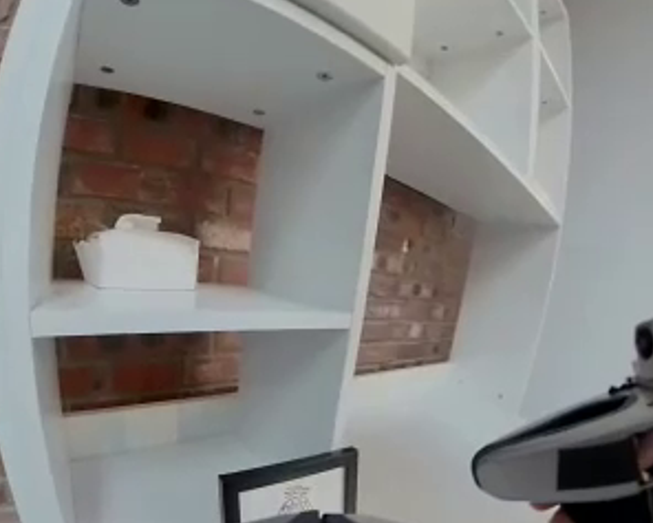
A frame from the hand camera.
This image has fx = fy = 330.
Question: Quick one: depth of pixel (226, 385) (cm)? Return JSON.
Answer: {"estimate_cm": 56.7}

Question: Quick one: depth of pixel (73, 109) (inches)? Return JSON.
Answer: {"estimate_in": 15.5}

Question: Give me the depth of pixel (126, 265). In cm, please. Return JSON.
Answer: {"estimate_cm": 28.3}

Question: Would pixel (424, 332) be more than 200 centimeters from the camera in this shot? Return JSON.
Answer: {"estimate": false}

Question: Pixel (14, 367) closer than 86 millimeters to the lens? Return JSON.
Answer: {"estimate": false}

